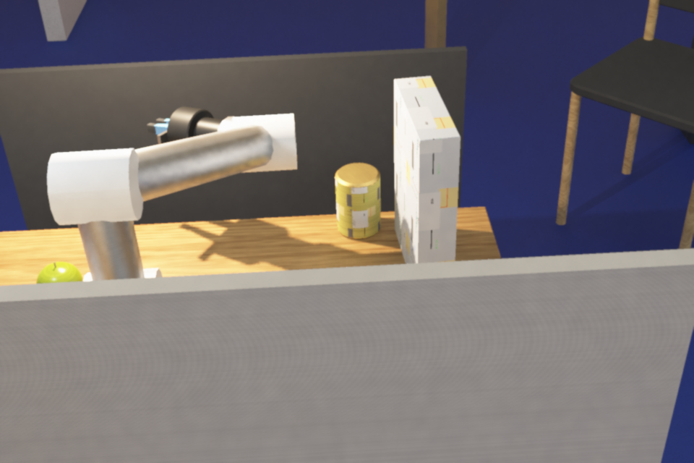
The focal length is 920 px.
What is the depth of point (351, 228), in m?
1.53
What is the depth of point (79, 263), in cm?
151.8
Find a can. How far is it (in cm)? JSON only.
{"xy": [358, 200], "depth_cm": 149.9}
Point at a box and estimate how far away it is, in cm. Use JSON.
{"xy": [425, 172], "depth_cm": 128.0}
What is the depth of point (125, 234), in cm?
112.3
